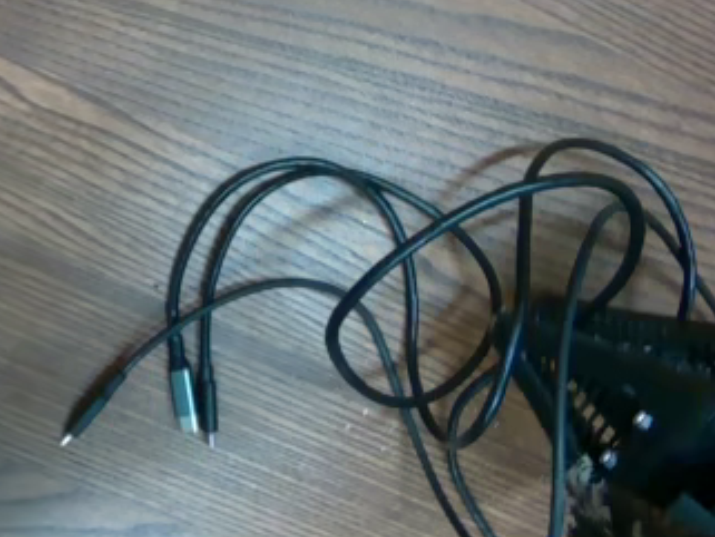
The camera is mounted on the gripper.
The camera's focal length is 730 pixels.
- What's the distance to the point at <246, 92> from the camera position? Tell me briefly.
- That's 320 mm.
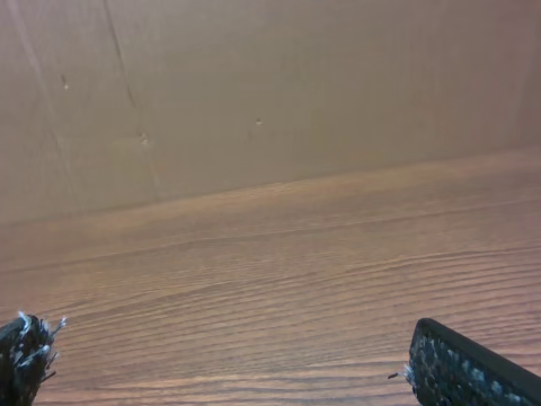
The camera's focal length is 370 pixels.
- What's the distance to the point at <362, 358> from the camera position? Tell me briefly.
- That's 304 mm.
